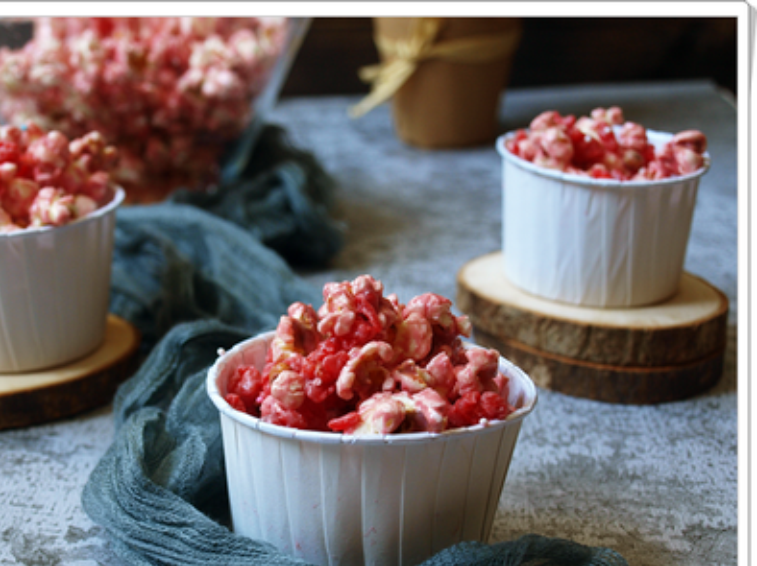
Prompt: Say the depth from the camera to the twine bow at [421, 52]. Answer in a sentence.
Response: The distance from the camera to the twine bow at [421, 52] is 733 millimeters.

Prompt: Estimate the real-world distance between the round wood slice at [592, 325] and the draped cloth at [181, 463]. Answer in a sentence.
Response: A straight line from the round wood slice at [592, 325] to the draped cloth at [181, 463] would be 149 millimeters long.

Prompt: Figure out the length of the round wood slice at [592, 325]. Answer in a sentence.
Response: The span of the round wood slice at [592, 325] along its longest direction is 86 millimeters.

